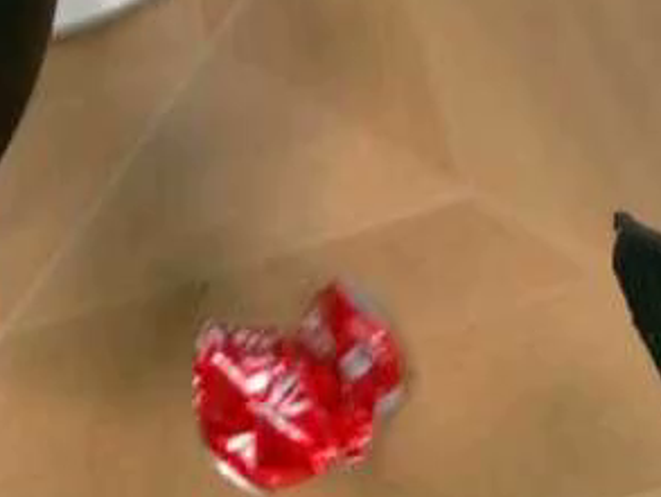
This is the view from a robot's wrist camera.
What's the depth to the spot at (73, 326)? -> Approx. 435 millimeters
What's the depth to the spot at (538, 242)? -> Approx. 417 millimeters
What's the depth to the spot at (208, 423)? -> Approx. 350 millimeters
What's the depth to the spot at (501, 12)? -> Approx. 494 millimeters
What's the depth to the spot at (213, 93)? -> Approx. 503 millimeters
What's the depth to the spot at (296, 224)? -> Approx. 445 millimeters
